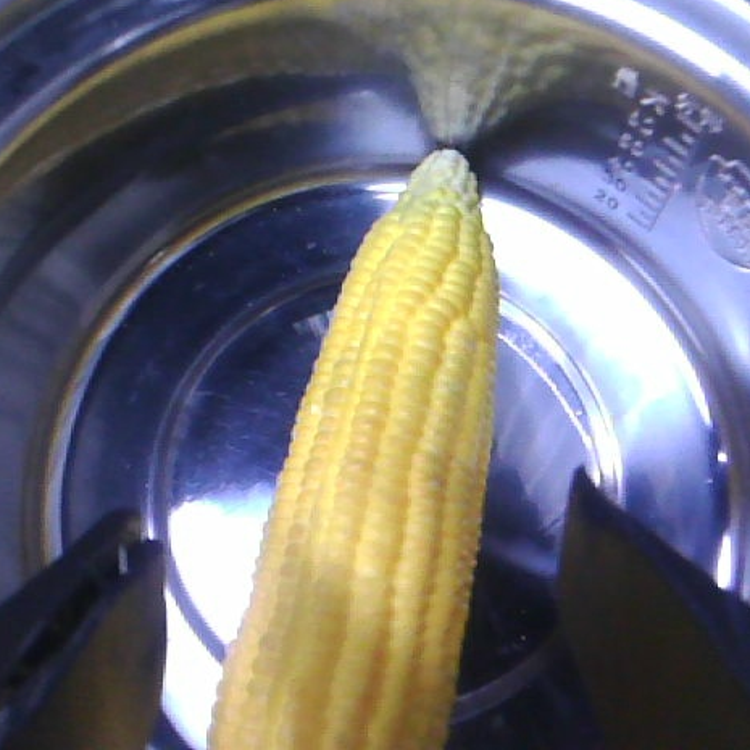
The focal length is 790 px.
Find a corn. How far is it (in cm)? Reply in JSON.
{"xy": [344, 652], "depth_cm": 15.2}
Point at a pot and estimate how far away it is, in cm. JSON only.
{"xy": [100, 218], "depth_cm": 21.1}
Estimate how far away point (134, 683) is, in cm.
10.4
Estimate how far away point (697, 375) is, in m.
0.204
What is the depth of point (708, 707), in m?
0.073
